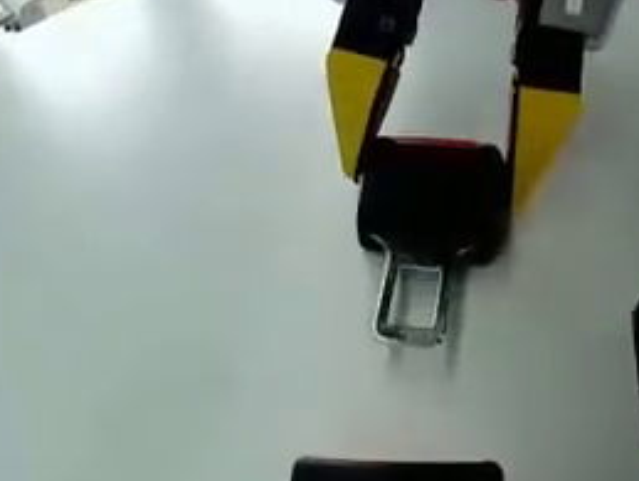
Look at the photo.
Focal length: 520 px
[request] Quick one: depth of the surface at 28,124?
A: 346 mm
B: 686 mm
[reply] A
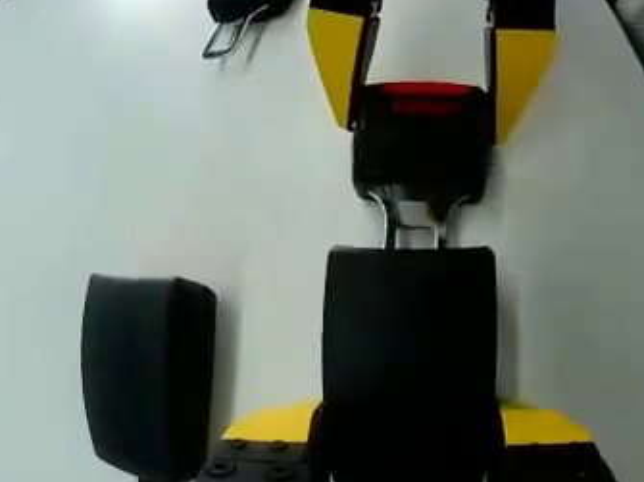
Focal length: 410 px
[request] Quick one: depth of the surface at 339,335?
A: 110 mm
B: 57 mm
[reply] A
